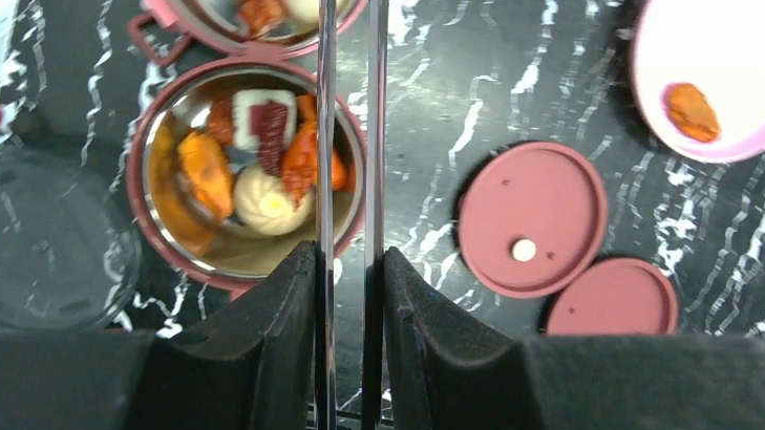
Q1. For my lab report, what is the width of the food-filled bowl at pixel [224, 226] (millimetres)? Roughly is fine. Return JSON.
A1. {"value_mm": 102}

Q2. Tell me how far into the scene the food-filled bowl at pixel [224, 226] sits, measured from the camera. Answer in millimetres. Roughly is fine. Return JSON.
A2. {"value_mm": 359}

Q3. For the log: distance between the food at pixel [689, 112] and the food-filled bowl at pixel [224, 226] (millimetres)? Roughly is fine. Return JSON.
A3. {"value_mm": 415}

